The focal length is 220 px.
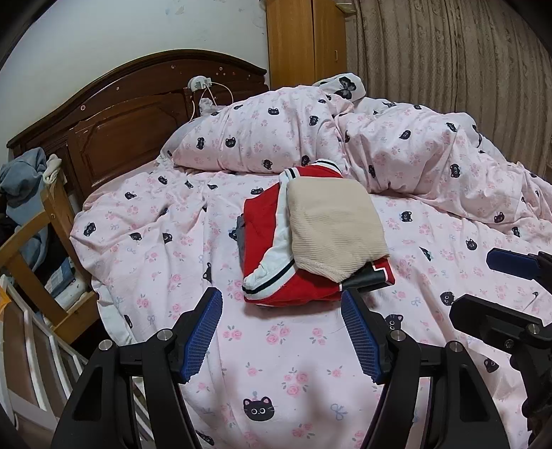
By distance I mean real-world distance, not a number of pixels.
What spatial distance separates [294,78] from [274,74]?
7.96 inches

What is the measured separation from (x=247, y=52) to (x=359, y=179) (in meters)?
1.477

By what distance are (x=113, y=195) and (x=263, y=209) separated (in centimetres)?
39.3

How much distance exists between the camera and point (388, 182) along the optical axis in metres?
0.456

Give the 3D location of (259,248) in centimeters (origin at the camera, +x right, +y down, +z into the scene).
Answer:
(-2.2, 3.1, 28.0)

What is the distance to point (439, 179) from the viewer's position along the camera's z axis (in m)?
0.383

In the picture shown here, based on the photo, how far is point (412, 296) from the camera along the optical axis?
24.8 centimetres

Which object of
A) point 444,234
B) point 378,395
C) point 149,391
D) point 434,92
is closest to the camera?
point 149,391

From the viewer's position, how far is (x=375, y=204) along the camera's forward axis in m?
0.454

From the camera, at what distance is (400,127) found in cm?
41.4

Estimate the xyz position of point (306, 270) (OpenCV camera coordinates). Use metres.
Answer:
(0.032, 0.048, 0.224)

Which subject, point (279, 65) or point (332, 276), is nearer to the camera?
point (332, 276)

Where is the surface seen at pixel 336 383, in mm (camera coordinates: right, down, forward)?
(60, 155, 166)

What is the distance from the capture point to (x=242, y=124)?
565 millimetres

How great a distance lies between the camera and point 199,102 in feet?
3.476

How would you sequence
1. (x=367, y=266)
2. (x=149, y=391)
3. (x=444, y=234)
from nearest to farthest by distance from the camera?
(x=149, y=391), (x=367, y=266), (x=444, y=234)

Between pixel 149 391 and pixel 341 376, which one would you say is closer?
pixel 149 391

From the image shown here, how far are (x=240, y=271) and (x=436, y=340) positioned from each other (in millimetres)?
283

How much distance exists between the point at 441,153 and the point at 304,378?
49.8 cm

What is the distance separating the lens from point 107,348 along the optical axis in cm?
5.6

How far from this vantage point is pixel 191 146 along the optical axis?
0.582 meters

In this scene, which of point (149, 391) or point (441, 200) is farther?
point (441, 200)

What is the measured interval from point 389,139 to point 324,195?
0.917 feet
